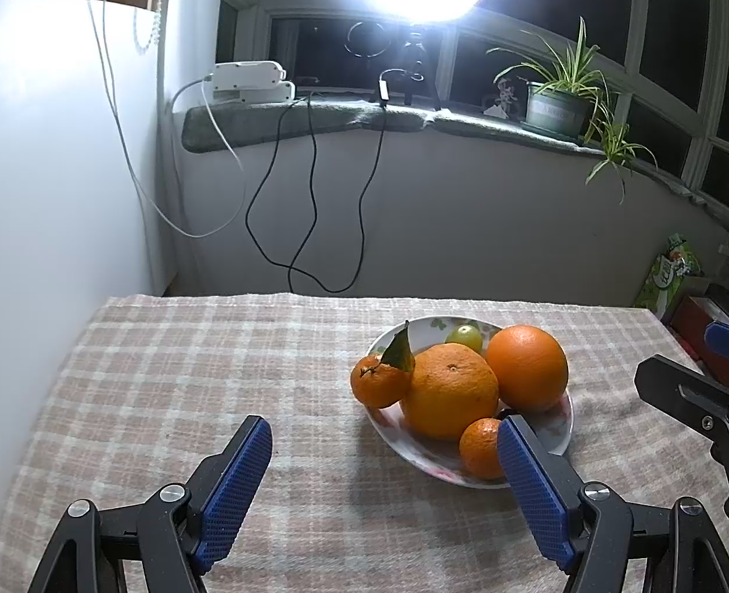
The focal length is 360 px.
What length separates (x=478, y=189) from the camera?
2.060ft

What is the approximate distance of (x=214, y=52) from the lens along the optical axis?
667 millimetres

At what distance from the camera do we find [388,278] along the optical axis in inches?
28.53

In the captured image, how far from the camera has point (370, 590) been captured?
0.157 metres

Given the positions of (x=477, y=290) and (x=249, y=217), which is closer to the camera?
(x=249, y=217)

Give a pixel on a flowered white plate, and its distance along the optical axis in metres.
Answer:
(559,433), 0.230 metres

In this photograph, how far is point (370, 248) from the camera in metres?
0.683

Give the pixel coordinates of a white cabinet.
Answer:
[14,200]

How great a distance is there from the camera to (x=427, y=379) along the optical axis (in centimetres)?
23.2

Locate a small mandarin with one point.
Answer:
(479, 447)

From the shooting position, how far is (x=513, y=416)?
10.5 cm

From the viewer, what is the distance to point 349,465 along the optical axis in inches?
9.25

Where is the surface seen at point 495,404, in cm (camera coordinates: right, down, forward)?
(9.2, 7.5, 23.2)

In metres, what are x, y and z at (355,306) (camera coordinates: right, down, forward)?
(-0.010, 0.011, 0.399)

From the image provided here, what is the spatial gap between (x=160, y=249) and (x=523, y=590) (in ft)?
2.283

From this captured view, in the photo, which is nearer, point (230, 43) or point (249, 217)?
point (249, 217)

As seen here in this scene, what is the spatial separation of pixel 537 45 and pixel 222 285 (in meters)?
1.400

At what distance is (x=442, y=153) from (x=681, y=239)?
72.3cm

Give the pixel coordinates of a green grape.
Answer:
(463,337)

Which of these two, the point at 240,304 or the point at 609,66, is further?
the point at 609,66

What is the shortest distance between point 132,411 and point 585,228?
0.861 meters

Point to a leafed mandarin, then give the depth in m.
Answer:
[379, 383], 0.222 m
